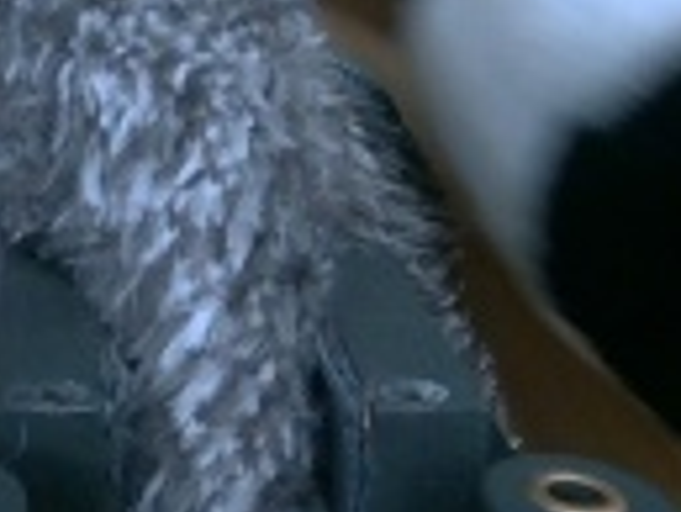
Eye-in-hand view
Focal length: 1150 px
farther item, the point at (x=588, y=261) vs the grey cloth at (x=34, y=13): The point at (x=588, y=261).
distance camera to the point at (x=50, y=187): 91mm.
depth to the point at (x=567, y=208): 146mm.
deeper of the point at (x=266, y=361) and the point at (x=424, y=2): The point at (x=424, y=2).
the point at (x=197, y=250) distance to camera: 87mm.
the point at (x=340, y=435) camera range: 84mm.
